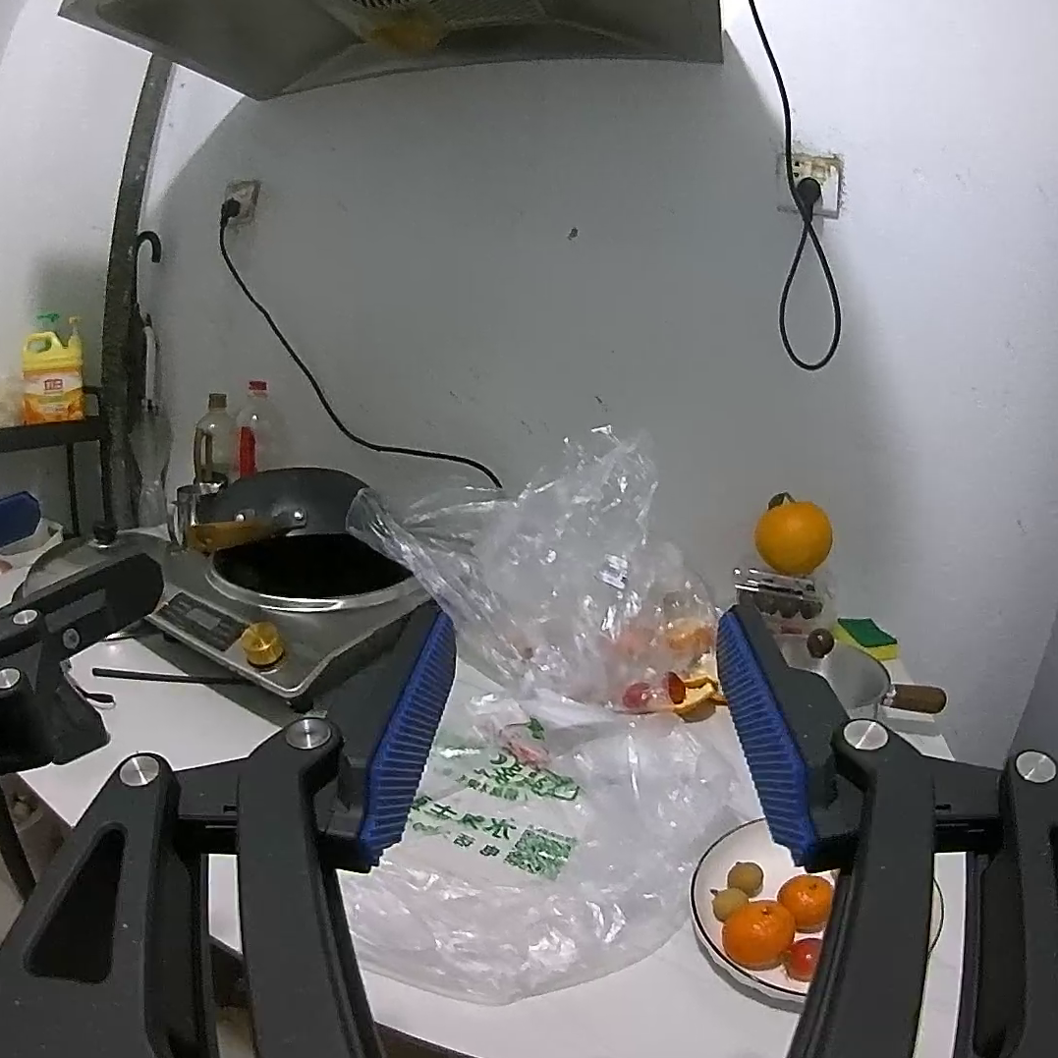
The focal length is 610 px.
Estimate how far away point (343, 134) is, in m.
0.897
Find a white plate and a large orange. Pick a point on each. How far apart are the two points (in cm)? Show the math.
White plate: pixel (750, 841), depth ≈ 36.3 cm
Large orange: pixel (793, 535), depth ≈ 68.0 cm
Gap in the image plane ≈ 22.5 cm
Depth gap = 68.0 - 36.3 = 31.7 cm
Total distance = √(gap in the image plane² + depth gap²) = √(22.5² + 31.7²) = 38.9 cm
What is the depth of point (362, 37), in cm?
79.4
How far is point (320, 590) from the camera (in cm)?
58.6
